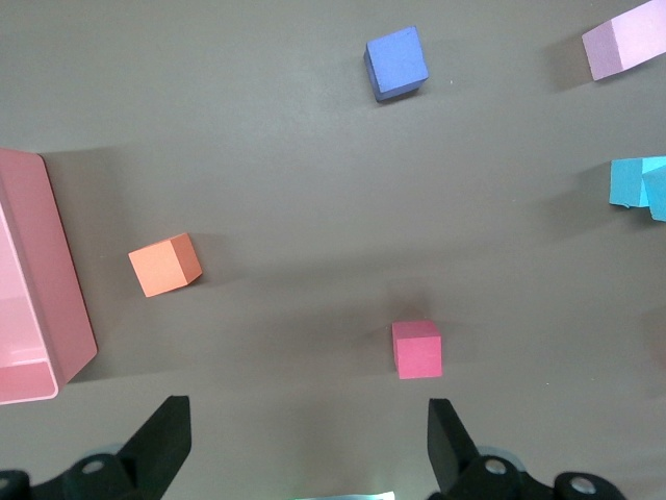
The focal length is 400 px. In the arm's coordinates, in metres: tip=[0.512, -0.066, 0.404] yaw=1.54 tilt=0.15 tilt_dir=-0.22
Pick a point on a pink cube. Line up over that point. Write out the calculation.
Pink cube: pixel (417, 339)
Where the gripper would land: (336, 230)
Offset right in the image: about 0.105 m
Offset up in the image: about -0.133 m
Image right, in the arm's axes = (cos(yaw), sin(yaw)) = (cos(1.54), sin(1.54)) = (0.031, 1.000)
Image up, in the arm's axes = (-sin(yaw), cos(yaw)) = (-1.000, 0.031)
Move = offset right * image right + offset up * image up = 0.105 * (0.031, 1.000) + (-0.133) * (-1.000, 0.031) = (0.136, 0.101) m
New position = tip + move = (0.512, -0.066) + (0.136, 0.101) = (0.648, 0.035) m
Length of the move = sqrt(0.136^2 + 0.101^2) = 0.169 m
Lined up already (within 0.02 m)? 0.169 >= 0.02, so no
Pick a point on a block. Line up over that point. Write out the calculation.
Block: pixel (396, 67)
Where the gripper would land: (336, 230)
Offset right in the image: about 0.074 m
Offset up in the image: about 0.199 m
Image right, in the arm's axes = (cos(yaw), sin(yaw)) = (cos(1.54), sin(1.54)) = (0.031, 1.000)
Image up, in the arm's axes = (-sin(yaw), cos(yaw)) = (-1.000, 0.031)
Move = offset right * image right + offset up * image up = 0.074 * (0.031, 1.000) + 0.199 * (-1.000, 0.031) = (-0.197, 0.080) m
New position = tip + move = (0.512, -0.066) + (-0.197, 0.080) = (0.315, 0.014) m
Length of the move = sqrt((-0.197)^2 + 0.080^2) = 0.213 m
Lined up already (within 0.02 m)? 0.213 >= 0.02, so no
